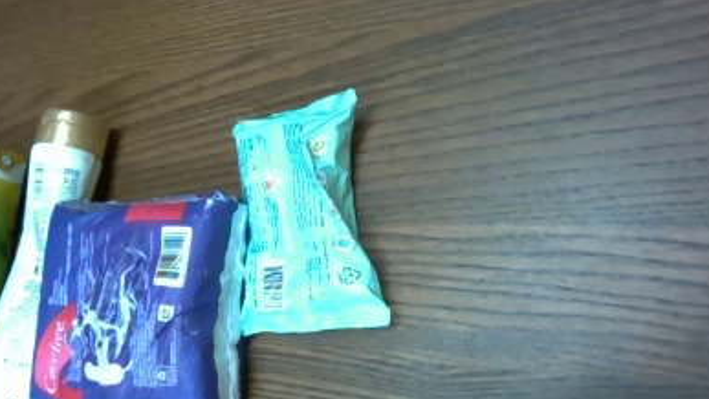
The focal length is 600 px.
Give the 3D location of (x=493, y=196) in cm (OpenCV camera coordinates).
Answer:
(7.0, -0.1, 32.4)

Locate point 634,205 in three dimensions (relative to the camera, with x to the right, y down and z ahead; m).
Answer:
(0.130, 0.003, 0.304)

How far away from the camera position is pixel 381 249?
13.20 inches

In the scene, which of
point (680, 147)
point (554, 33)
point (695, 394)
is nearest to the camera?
point (695, 394)

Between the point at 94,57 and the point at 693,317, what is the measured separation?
41.4cm

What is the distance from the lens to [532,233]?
314mm

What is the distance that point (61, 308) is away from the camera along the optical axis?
32.5 cm

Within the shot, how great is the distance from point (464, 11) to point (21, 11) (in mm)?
373

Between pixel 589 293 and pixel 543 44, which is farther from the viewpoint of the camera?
pixel 543 44

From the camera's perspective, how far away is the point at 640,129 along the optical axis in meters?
0.311

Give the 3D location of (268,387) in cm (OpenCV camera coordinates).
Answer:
(-5.0, 10.9, 33.7)

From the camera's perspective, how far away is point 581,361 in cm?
29.5

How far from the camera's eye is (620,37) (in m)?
0.323

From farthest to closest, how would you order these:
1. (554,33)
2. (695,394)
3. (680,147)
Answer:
(554,33), (680,147), (695,394)

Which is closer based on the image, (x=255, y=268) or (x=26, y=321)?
(x=255, y=268)

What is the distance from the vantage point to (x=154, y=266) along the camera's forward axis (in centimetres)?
30.9

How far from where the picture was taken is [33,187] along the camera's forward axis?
370mm

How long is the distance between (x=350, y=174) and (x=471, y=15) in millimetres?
112

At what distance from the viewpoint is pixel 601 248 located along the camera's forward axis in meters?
0.304

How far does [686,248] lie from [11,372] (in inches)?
15.14

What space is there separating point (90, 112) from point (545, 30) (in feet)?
1.025

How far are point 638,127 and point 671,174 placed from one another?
0.027 metres

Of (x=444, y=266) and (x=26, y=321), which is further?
(x=26, y=321)
